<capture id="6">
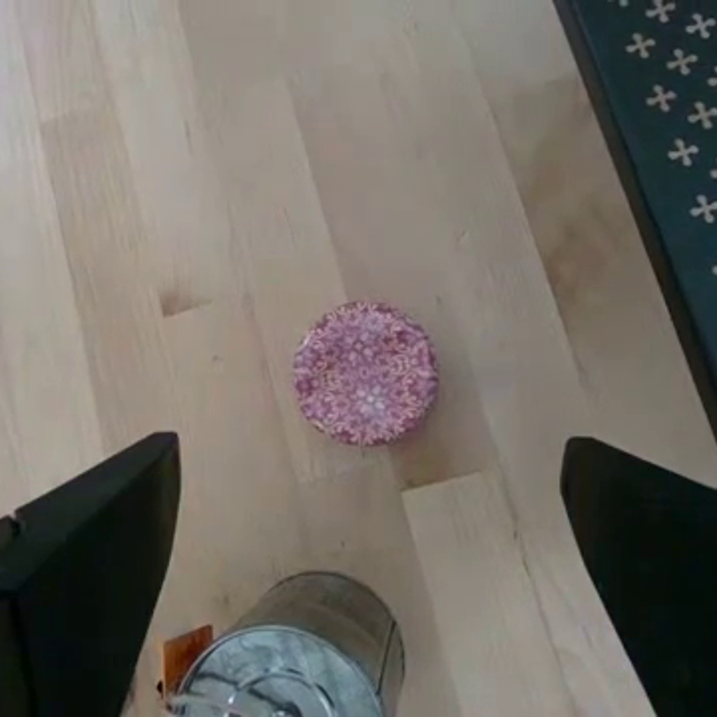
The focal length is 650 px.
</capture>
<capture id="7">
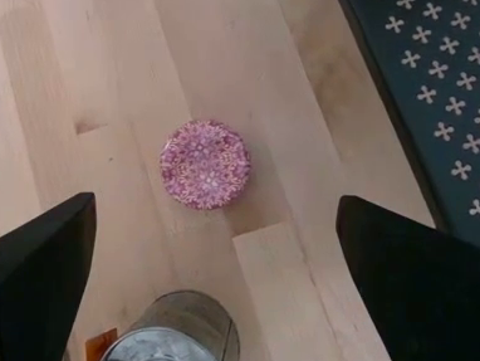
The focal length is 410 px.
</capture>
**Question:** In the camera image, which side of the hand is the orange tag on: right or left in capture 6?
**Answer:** left

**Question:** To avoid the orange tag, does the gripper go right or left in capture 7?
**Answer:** right

